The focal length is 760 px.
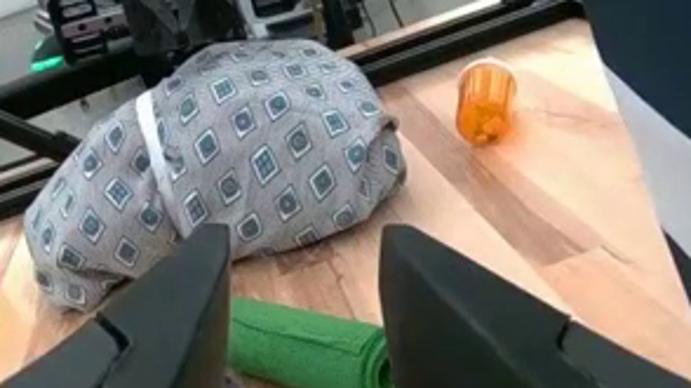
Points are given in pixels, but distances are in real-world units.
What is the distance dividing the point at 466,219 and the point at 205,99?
0.612 ft

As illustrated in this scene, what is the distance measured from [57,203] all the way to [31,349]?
0.100m

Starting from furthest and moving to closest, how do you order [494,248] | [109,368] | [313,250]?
[313,250] → [494,248] → [109,368]

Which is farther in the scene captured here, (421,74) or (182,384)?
(421,74)

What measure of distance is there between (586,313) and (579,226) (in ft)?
0.269

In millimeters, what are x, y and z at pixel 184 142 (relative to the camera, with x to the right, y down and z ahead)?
(-106, -34, 493)

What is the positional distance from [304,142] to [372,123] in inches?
1.99

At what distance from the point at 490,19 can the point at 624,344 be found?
52.4 centimetres

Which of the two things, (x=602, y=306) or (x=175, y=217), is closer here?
(x=602, y=306)

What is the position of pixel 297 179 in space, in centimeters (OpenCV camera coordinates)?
(-3.3, -1.0, 50.2)

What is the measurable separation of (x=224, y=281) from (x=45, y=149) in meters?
0.704

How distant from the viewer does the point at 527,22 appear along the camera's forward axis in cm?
81.1

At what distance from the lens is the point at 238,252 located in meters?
0.515

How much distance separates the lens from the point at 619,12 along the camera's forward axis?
0.733ft

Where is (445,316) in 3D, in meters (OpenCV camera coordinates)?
(0.010, 0.013, 0.083)

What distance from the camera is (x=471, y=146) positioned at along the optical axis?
60.6cm

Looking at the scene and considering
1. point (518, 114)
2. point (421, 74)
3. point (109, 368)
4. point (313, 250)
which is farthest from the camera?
point (421, 74)

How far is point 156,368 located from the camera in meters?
0.065

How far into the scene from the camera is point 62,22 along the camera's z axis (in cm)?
53.8

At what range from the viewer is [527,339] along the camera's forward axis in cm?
7.5

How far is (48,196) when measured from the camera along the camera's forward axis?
0.528 metres

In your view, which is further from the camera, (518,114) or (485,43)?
(485,43)

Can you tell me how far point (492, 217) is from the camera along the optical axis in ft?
1.651
